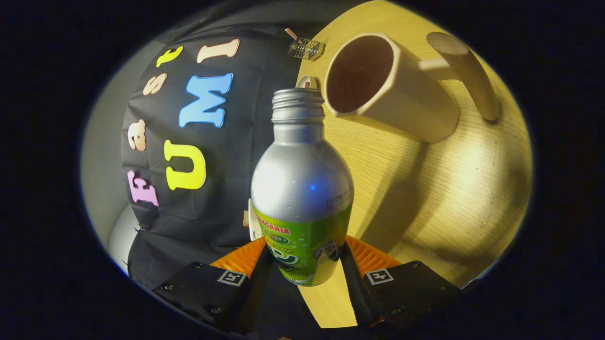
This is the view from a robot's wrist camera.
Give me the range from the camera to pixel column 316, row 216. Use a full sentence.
Looking through the camera, pixel column 316, row 216 is about 7.4 cm away.
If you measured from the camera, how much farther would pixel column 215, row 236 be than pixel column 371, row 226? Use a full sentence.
Taking pixel column 371, row 226 as the reference, pixel column 215, row 236 is farther away by 58.4 cm.
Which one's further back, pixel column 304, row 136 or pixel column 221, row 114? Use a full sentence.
Of pixel column 304, row 136 and pixel column 221, row 114, the more distant from the viewpoint is pixel column 221, row 114.
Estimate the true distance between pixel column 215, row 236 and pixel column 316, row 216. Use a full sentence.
A straight line from pixel column 215, row 236 to pixel column 316, row 216 would be 102.5 cm long.
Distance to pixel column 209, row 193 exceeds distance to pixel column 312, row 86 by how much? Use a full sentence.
The distance from the camera to pixel column 209, row 193 exceeds that to pixel column 312, row 86 by 35.9 cm.
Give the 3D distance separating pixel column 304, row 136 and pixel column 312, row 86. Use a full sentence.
The direct distance between pixel column 304, row 136 and pixel column 312, row 86 works out to 39.1 cm.
